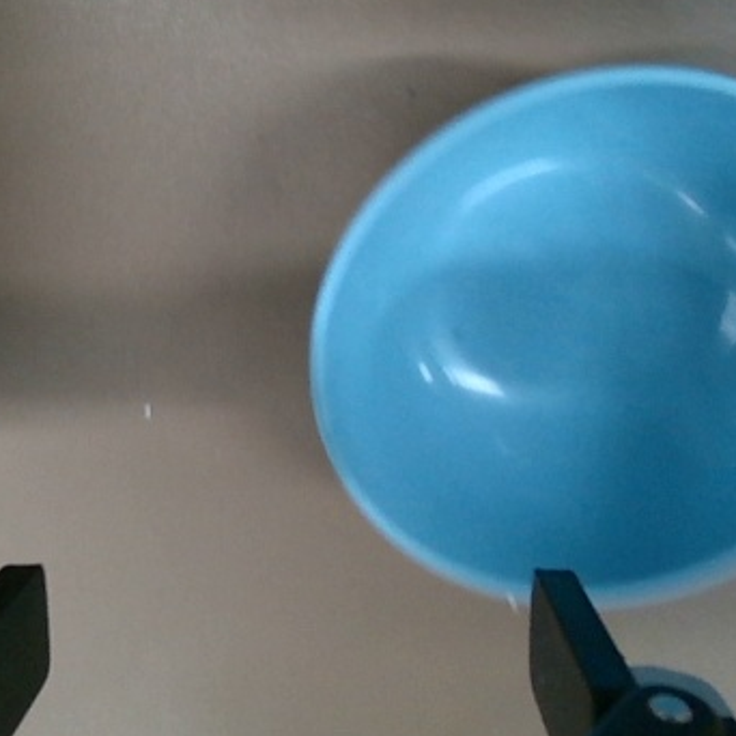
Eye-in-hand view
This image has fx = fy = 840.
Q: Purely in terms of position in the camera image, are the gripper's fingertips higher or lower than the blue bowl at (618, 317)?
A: Lower.
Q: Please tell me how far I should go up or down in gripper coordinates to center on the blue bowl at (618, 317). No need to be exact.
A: Up 5 centimeters.
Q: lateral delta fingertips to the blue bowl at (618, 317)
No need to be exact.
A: Right 9 centimeters.
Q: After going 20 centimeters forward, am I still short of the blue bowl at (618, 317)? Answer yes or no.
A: No.
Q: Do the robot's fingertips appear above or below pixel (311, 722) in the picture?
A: Above.
